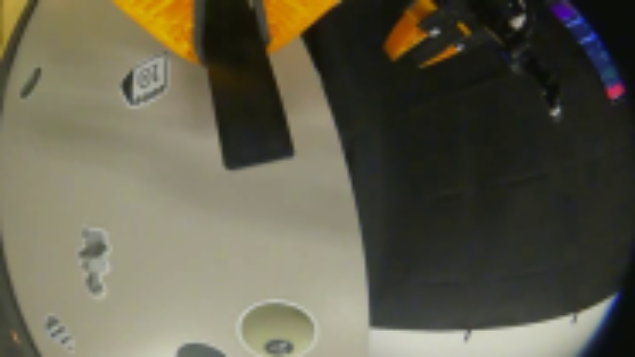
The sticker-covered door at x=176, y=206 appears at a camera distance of 15.5cm.
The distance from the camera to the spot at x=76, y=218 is 16.4cm.
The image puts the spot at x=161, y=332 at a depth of 15.5cm.
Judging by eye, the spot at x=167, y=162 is 15.7cm from the camera.
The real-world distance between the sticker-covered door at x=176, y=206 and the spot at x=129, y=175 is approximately 4.8cm.
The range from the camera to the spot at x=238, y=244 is 15.3cm.
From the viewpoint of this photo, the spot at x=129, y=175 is 16.1cm away.
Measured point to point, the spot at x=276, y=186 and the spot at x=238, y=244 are 4.5cm apart.
